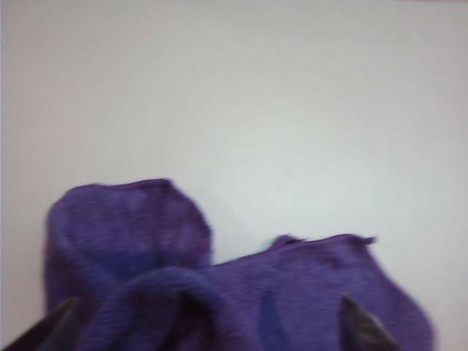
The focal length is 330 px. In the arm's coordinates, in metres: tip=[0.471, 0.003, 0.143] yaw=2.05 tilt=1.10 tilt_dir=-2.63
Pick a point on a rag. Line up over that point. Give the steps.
Rag: pixel (241, 285)
Going straight down, the gripper lands at: (221, 333)
Offset right in the image ~ 0.007 m
Offset up in the image ~ 0.026 m
Image right, in the arm's axes = (cos(yaw), sin(yaw)) = (cos(2.05), sin(2.05)) = (-0.461, 0.887)
Image up, in the arm's axes = (-sin(yaw), cos(yaw)) = (-0.887, -0.461)
Move = offset right * image right + offset up * image up = 0.007 * (-0.461, 0.887) + 0.026 * (-0.887, -0.461) = (-0.026, -0.006) m
New position = tip + move = (0.471, 0.003) + (-0.026, -0.006) = (0.445, -0.003) m
Length of the move = sqrt((-0.026)**2 + (-0.006)**2) = 0.027 m
Lined up before moving (within 0.02 m)? 0.027 >= 0.02, so no
